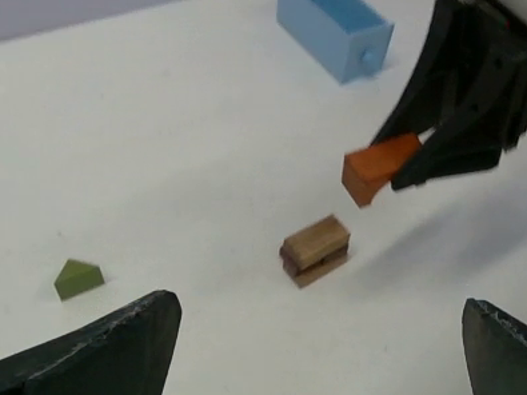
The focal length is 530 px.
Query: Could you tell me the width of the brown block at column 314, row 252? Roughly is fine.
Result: about 7 cm
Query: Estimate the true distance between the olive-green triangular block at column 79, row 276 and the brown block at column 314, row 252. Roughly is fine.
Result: about 20 cm
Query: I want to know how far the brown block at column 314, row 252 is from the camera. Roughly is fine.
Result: about 48 cm
